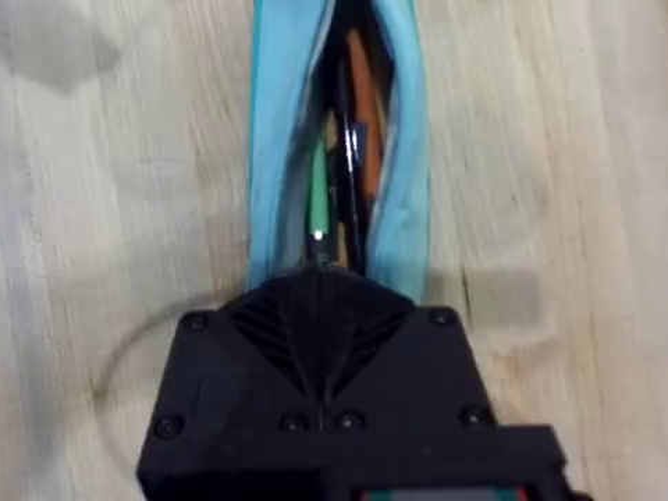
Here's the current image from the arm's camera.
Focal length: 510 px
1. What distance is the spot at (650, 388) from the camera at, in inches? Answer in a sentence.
In this image, the depth of the spot at (650, 388) is roughly 11.1in.
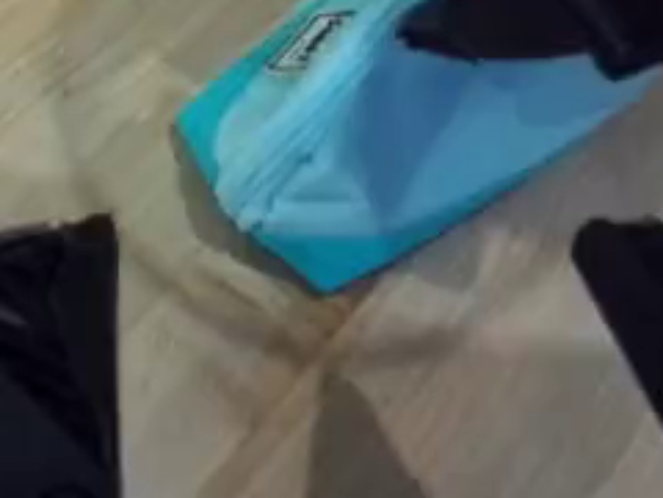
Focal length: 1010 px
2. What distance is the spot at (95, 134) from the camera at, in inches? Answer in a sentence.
In this image, the depth of the spot at (95, 134) is roughly 12.5in.
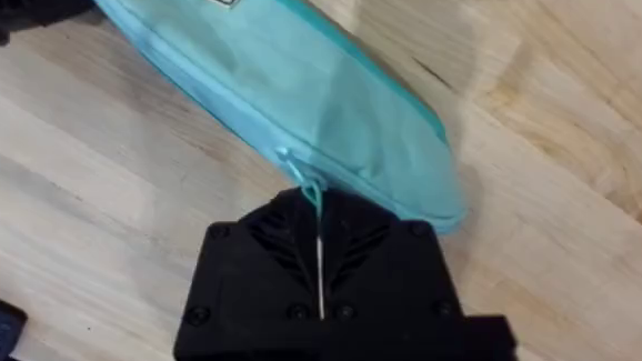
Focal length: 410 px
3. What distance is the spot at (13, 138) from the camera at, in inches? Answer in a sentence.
In this image, the depth of the spot at (13, 138) is roughly 11.5in.
